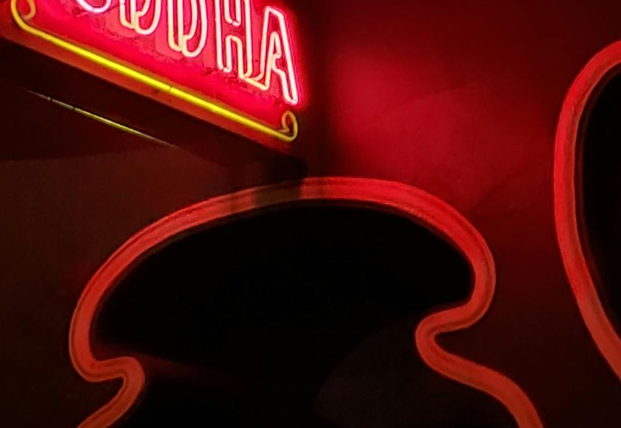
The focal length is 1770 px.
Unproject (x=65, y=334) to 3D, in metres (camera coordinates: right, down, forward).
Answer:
(-1.17, 0.58, 8.63)

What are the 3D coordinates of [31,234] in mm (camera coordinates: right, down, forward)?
(-1372, 100, 8846)

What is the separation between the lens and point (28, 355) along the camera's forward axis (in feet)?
28.6

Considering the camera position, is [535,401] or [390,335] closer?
[535,401]

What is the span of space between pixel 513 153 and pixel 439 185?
0.38m

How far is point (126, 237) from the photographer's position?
8533mm

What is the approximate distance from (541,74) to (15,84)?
2293 millimetres

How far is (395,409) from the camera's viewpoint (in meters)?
8.77

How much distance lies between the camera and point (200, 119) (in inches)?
280

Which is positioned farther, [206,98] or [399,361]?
[399,361]

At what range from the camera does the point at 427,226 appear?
782 cm

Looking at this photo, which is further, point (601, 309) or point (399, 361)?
point (399, 361)

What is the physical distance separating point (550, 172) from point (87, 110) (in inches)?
78.5

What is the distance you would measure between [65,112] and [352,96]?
160 centimetres

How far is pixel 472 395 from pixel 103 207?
200cm

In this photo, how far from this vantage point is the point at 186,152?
332 inches

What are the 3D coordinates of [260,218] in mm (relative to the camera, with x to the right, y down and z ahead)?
(-231, 22, 8270)

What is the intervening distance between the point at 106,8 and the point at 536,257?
6.98ft

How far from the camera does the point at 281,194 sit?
8074 millimetres

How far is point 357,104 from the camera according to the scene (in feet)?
26.6

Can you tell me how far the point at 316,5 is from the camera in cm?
828
